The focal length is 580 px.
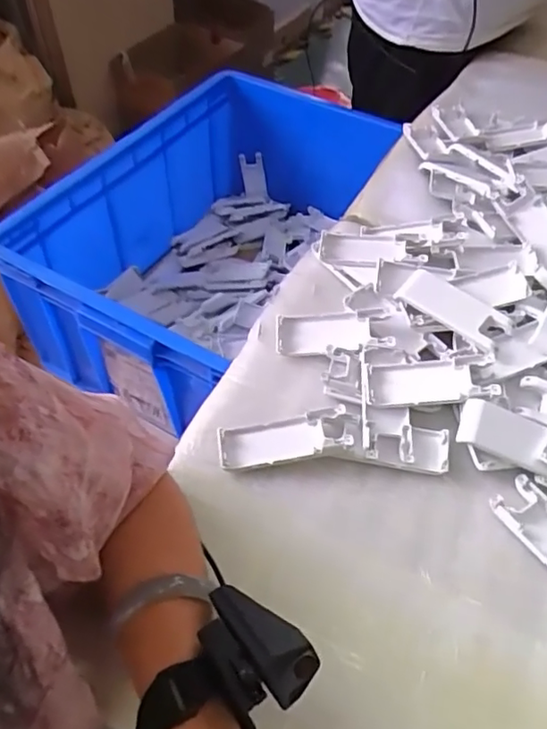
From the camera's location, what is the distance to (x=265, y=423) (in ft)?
1.59

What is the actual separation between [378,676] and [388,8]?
0.86 meters

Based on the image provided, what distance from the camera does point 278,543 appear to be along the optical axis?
0.43m

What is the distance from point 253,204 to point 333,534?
2.359 feet

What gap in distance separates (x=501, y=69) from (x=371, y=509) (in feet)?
2.29

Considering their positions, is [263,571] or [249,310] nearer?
[263,571]

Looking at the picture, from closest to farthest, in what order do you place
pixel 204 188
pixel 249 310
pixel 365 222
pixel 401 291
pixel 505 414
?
1. pixel 505 414
2. pixel 401 291
3. pixel 365 222
4. pixel 249 310
5. pixel 204 188

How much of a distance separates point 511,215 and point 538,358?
0.18m

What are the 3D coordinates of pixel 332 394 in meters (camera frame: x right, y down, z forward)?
(0.051, 0.025, 0.497)

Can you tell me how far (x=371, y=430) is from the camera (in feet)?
1.55

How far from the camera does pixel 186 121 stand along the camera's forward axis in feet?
3.14

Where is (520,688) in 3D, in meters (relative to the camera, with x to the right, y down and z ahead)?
(0.156, 0.205, 0.369)

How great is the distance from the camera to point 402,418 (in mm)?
481

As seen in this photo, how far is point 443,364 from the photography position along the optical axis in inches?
19.36

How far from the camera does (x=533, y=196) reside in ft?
1.95

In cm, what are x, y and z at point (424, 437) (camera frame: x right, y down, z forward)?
(12.4, 6.0, 48.2)

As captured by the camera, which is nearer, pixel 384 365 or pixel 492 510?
pixel 492 510

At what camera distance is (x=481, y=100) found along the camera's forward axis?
83.6cm

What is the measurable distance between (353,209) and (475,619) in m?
0.44

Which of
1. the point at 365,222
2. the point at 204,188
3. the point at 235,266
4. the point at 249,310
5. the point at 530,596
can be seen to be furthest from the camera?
the point at 204,188

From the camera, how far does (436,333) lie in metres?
0.52

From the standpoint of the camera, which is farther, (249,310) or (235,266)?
(235,266)

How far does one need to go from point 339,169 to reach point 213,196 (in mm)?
242
